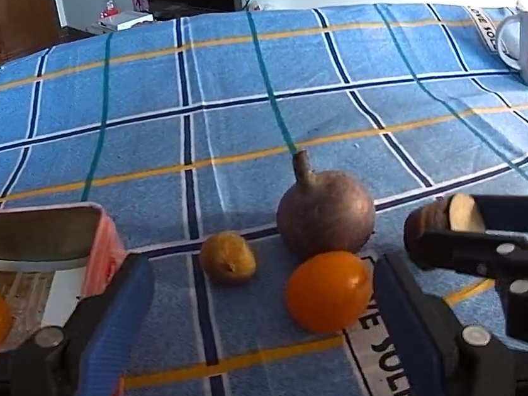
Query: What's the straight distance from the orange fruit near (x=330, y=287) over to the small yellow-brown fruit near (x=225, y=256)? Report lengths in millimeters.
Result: About 55mm
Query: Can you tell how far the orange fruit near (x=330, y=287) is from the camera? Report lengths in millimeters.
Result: About 153mm
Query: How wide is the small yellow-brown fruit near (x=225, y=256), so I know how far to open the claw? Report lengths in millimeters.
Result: About 27mm
